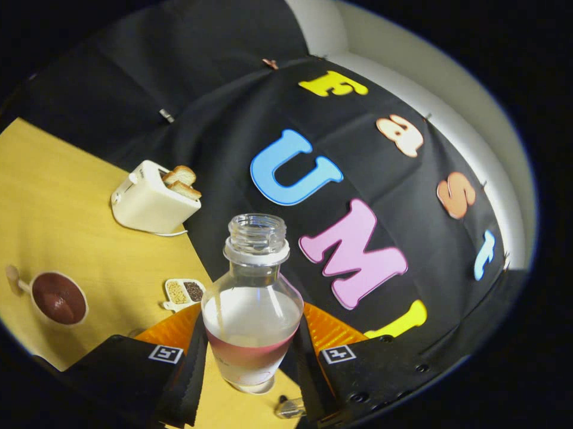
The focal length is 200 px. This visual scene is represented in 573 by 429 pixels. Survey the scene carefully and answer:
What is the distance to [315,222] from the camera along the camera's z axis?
0.668m

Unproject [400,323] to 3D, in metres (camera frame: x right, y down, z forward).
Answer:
(0.456, 0.449, 0.528)

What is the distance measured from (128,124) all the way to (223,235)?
37.71 inches

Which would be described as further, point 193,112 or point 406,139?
point 193,112

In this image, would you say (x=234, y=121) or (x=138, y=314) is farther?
(x=234, y=121)

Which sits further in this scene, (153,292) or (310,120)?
(310,120)

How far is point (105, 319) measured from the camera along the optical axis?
0.522ft

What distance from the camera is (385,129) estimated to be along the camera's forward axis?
75.8cm

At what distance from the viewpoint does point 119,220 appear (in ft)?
1.130

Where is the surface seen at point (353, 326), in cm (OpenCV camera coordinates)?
(25.6, 43.8, 55.1)

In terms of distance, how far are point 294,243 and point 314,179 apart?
279 mm

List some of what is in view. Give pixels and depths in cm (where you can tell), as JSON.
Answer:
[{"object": "cup", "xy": [59, 298]}, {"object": "uncapped bottle", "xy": [253, 304], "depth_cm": 9.2}, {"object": "table", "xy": [47, 196]}]

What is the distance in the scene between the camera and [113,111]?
23.14 inches

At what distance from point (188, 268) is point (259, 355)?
491 mm

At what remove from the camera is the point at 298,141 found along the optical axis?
77.0 cm

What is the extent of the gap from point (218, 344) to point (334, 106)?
1.054 m

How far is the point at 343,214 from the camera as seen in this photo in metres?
0.667

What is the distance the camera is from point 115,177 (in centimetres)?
45.9
